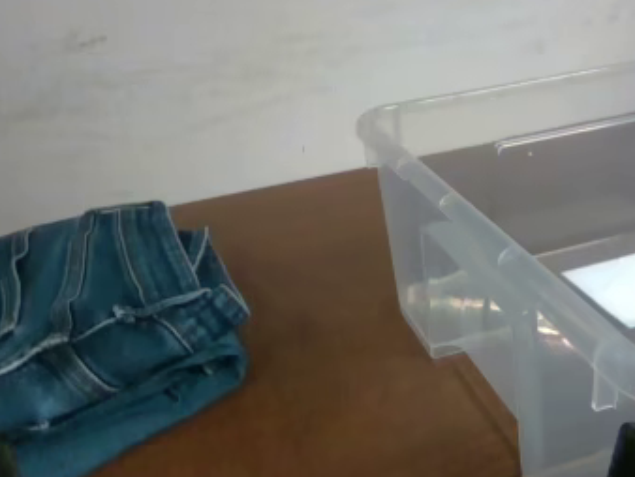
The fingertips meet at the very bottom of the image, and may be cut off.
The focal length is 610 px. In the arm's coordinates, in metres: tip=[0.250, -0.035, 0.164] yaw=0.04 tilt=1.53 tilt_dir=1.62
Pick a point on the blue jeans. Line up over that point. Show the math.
Blue jeans: pixel (61, 346)
Going straight down, the gripper lands: below the image
Offset right in the image: about -0.144 m
Offset up in the image: about 0.180 m
Image right, in the arm's axes = (cos(yaw), sin(yaw)) = (cos(0.04), sin(0.04)) = (0.999, 0.040)
Image up, in the arm's axes = (-sin(yaw), cos(yaw)) = (-0.040, 0.999)
Move = offset right * image right + offset up * image up = -0.144 * (0.999, 0.040) + 0.180 * (-0.040, 0.999) = (-0.151, 0.174) m
Goal = tip + move = (0.250, -0.035) + (-0.151, 0.174) = (0.099, 0.139) m
Length of the move = sqrt((-0.151)^2 + 0.174^2) = 0.230 m
Lined up to begin with (within 0.02 m)? 0.230 >= 0.02, so no
